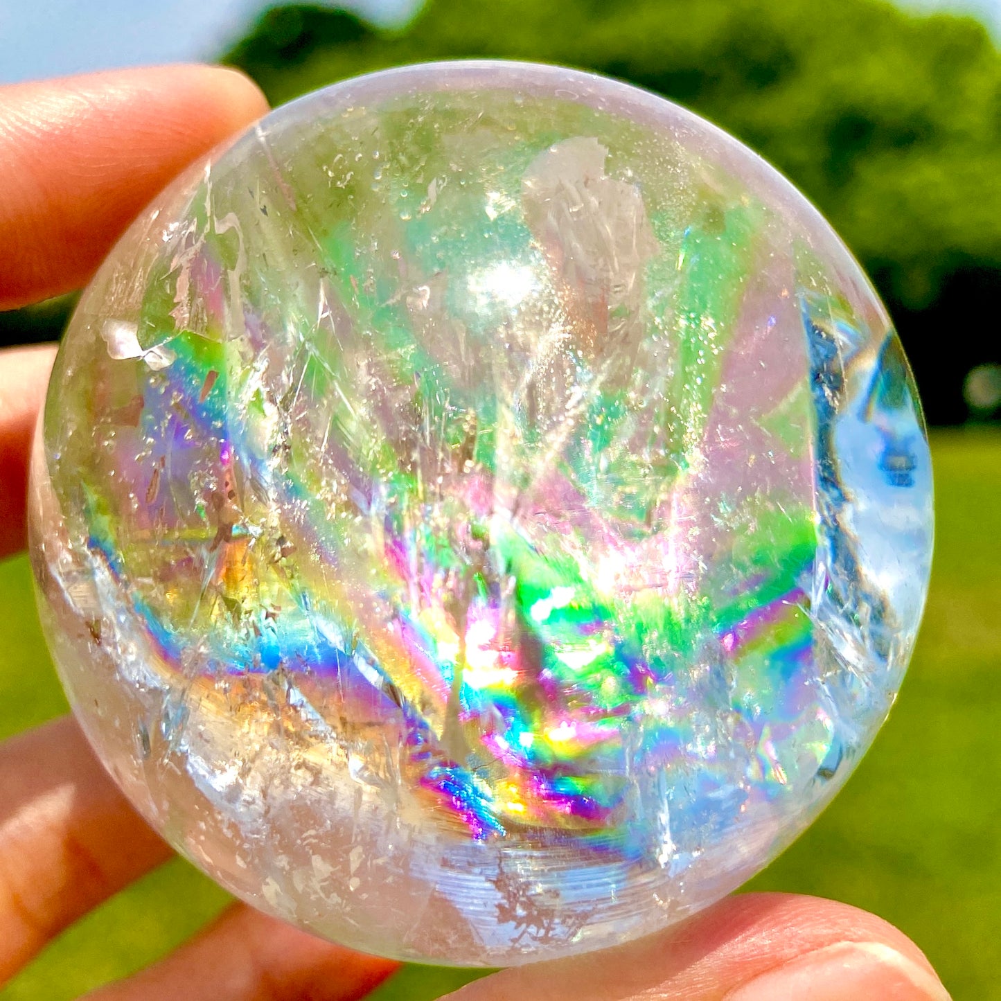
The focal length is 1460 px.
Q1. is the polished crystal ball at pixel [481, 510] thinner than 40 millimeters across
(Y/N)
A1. N

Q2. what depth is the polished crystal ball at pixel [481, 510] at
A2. I'd say 10 centimeters.

